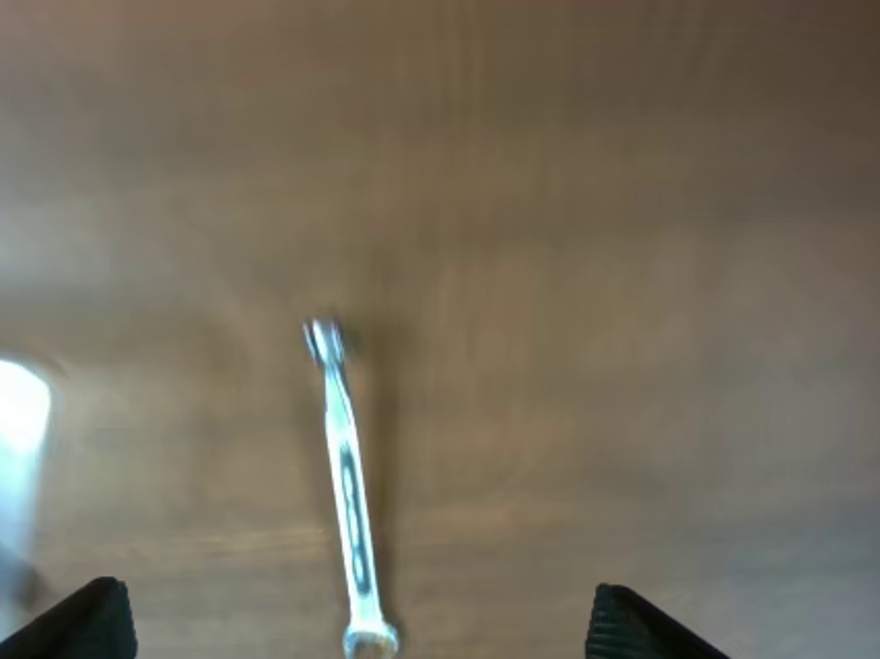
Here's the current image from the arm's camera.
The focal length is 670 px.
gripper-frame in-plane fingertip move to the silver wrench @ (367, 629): 0.3 centimeters to the right and 11.4 centimeters down
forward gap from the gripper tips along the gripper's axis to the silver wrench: 10.8 centimeters
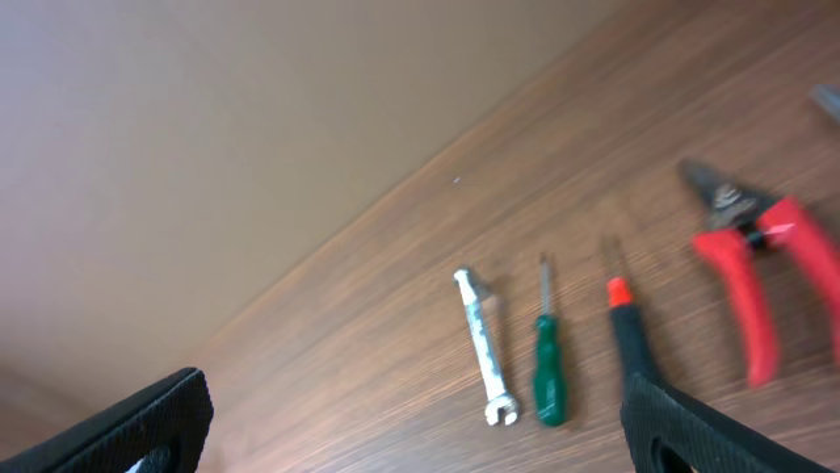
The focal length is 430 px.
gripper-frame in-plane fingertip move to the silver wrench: 5.5 centimeters to the right and 14.2 centimeters down
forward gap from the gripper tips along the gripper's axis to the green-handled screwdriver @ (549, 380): 12.1 centimeters
